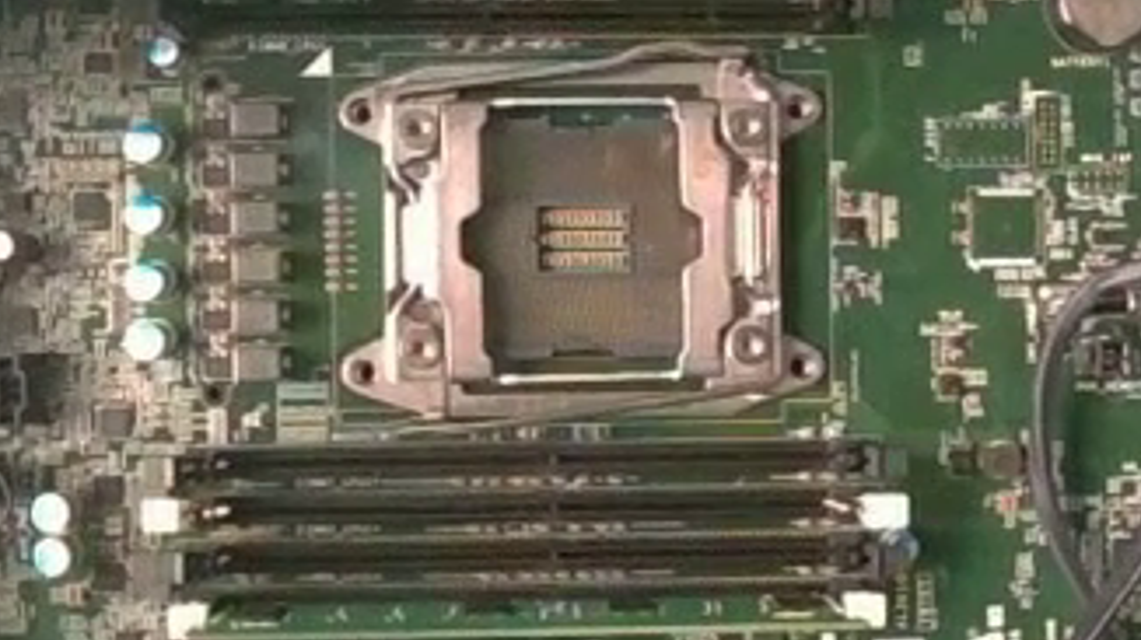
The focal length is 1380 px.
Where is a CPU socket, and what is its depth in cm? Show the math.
Location: (582, 215)
Edges: (386, 241), (778, 231)
Size in the image = √((778 − 386)² + (241 − 231)²) = 392 px
True size ≈ 8.5 cm
Distance = focal length × true size / size in the image = 1380 × 8.5 / 392 = 29.9 cm
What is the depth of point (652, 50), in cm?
29.7
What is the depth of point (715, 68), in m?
0.300
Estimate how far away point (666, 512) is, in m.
0.300
